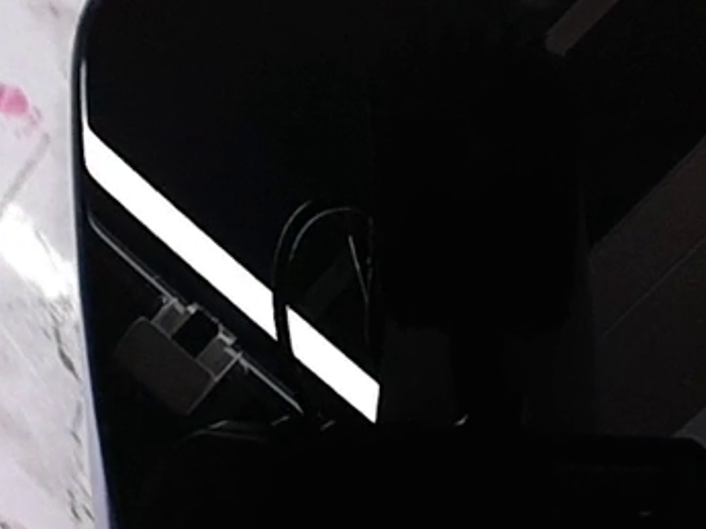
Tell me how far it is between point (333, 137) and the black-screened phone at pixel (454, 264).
I'd say 1.6 cm.
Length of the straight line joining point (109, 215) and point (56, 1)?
Looks like 4.7 cm.
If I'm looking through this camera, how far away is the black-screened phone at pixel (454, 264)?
The black-screened phone at pixel (454, 264) sits about 6.2 cm away.
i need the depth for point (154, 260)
I'd estimate 6.7 cm.
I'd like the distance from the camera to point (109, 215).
About 6.7 cm from the camera.
